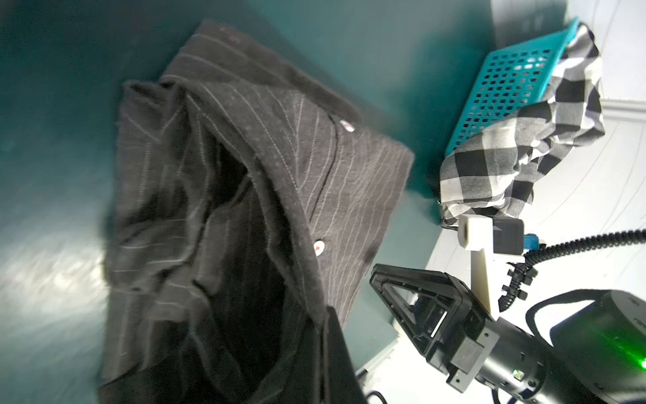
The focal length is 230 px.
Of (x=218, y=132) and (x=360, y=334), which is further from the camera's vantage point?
(x=360, y=334)

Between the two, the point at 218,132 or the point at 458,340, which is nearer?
the point at 218,132

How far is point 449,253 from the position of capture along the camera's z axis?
2.033 feet

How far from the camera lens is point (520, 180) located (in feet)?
1.428

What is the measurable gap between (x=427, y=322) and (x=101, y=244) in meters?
0.267

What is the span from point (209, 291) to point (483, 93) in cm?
47.3

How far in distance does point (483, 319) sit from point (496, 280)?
0.116ft

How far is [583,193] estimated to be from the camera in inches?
19.20

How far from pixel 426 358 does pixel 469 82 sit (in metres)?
0.400

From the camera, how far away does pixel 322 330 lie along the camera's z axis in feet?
0.263

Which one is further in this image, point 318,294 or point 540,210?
point 540,210

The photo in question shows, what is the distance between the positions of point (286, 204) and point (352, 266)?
0.174m

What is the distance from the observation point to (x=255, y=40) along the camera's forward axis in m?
0.128

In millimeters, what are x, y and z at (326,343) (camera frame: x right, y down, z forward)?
(2, 46, 76)

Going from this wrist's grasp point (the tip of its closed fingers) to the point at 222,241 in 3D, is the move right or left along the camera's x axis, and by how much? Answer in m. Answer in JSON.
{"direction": "left", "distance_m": 0.061}

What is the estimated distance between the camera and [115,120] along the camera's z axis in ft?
0.339

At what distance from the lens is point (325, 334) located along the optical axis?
7.9 cm

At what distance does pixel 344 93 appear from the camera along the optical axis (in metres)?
0.192

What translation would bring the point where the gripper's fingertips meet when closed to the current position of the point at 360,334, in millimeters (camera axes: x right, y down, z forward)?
(81, 206, 356)

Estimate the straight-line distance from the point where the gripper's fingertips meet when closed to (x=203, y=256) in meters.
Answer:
0.087

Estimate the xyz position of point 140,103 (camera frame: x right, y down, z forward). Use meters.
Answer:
(-0.083, -0.040, 0.105)

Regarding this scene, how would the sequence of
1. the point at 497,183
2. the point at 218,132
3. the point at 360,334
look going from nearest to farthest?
the point at 218,132
the point at 497,183
the point at 360,334

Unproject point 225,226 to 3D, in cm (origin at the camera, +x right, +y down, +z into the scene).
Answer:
(-5.9, 1.7, 14.1)

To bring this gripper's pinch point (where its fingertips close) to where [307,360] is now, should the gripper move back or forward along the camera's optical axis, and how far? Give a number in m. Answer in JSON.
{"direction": "back", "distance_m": 0.026}

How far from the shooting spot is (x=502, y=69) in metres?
0.365

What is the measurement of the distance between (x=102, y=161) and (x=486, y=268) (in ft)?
0.945

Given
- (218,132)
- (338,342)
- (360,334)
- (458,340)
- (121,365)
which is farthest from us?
(360,334)
